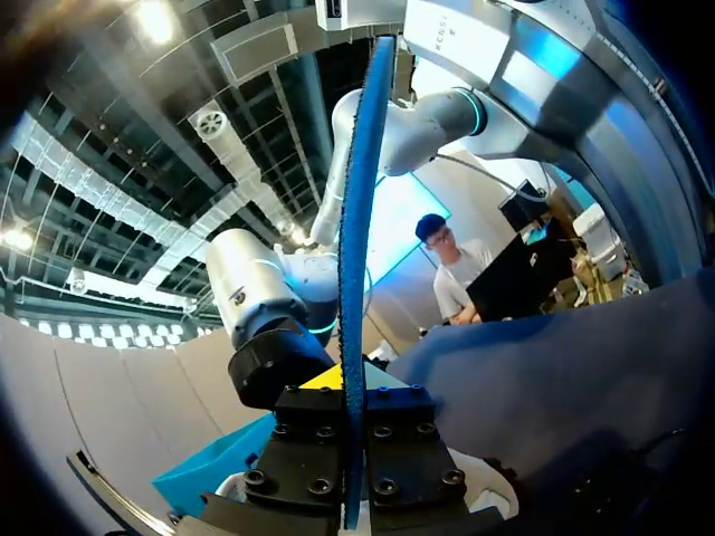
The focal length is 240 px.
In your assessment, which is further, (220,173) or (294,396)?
(220,173)

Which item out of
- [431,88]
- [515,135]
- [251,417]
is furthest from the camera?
[251,417]

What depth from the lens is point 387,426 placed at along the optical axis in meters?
0.069

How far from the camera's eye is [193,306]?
5869 mm

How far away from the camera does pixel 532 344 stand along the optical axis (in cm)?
29.5

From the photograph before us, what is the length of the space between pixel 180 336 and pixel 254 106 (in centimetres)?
634.2

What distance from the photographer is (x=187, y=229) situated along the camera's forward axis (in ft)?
12.756

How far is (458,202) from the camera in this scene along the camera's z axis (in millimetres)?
2241

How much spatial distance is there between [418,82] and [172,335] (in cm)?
761.5

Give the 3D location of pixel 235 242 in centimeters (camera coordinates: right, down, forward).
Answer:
(-16.8, -4.2, 29.7)

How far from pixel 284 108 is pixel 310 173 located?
2.125 meters

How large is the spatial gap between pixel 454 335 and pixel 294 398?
0.705 m

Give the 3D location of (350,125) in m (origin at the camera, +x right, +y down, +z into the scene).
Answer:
(-0.010, -0.267, 0.368)

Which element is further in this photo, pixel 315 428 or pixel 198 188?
pixel 198 188

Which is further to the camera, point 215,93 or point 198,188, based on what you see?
point 198,188

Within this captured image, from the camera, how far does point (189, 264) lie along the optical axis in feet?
16.982

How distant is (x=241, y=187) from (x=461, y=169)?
4.073 meters

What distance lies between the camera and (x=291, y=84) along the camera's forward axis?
3458 mm

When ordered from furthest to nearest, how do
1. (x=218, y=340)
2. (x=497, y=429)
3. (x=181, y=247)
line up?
(x=181, y=247) → (x=218, y=340) → (x=497, y=429)

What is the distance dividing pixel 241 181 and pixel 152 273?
9.519ft

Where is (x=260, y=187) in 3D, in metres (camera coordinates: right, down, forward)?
(-2.042, -1.858, 4.559)

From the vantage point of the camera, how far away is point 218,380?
204.3 cm

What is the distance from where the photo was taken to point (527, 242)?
6.097 ft
